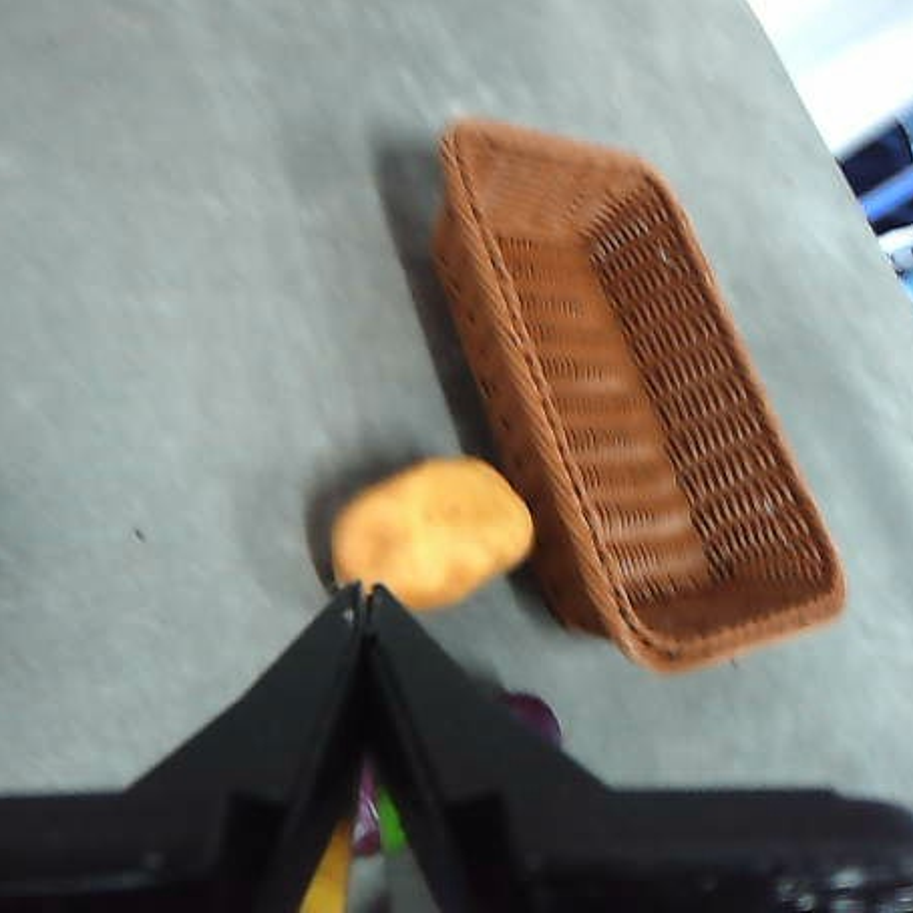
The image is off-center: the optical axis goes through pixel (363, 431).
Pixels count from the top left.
(1) Find x, y, z, in centimetres, such that the potato is at the fingertip point plus (x, y, z) along the camera axes x right, y down, z forward.
Solution: 2.7, 1.2, 21.6
